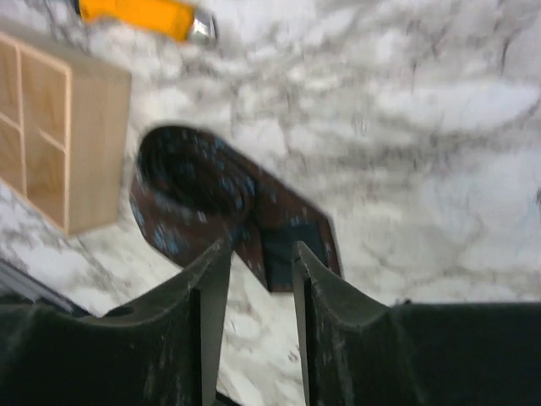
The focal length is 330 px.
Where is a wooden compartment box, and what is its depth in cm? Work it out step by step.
Pixel: (68, 181)
Edges: (65, 46), (65, 233)
Apparent size = 233 − 46 = 187 px
Actual size ≈ 17.7 cm
Depth = focal length × actual size / apparent size = 330 × 17.7 / 187 = 31.2 cm
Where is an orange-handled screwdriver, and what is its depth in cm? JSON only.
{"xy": [183, 21], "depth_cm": 23.5}
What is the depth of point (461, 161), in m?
0.18
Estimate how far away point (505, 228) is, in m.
0.17
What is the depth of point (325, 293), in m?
0.09
